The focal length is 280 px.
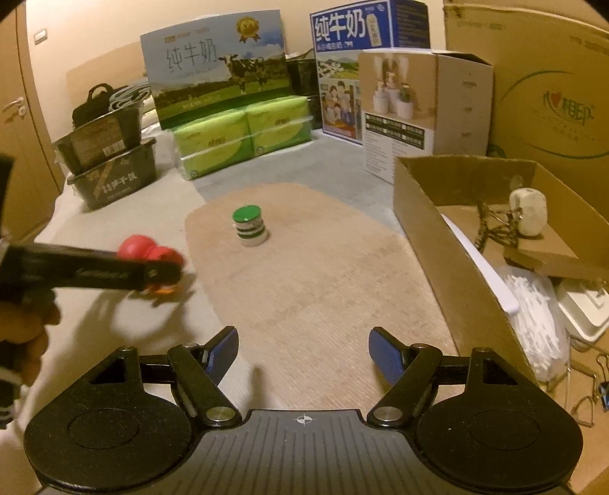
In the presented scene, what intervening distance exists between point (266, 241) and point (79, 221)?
42.7 cm

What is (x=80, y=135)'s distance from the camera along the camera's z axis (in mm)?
361

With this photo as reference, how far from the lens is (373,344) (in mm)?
126

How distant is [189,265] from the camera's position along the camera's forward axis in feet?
0.913

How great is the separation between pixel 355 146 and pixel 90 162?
51.1cm

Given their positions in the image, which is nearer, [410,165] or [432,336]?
[432,336]

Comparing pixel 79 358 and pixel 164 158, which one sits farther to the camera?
pixel 164 158

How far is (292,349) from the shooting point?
0.194m

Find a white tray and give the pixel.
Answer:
(582, 308)

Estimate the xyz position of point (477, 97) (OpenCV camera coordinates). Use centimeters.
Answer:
(21.5, -20.5, 25.9)

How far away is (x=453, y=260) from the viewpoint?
0.169 metres

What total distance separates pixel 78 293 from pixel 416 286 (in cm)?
36.8

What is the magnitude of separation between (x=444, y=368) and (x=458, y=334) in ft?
0.348

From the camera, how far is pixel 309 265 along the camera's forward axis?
25.9 centimetres

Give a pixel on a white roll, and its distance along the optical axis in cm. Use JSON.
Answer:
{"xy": [526, 213], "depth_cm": 23.1}

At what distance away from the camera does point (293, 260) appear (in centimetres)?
26.6

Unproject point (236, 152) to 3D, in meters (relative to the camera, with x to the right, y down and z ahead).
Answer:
(-0.120, -0.199, 0.476)

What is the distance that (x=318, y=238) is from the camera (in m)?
0.289

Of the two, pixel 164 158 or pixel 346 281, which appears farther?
pixel 164 158
